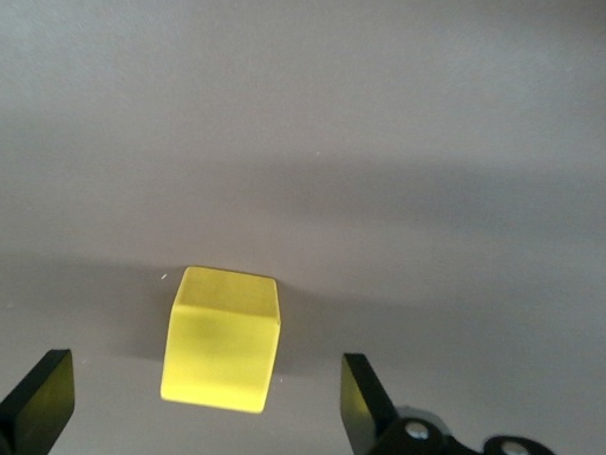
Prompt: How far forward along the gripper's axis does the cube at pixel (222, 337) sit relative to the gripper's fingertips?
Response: Approx. 1.6 in

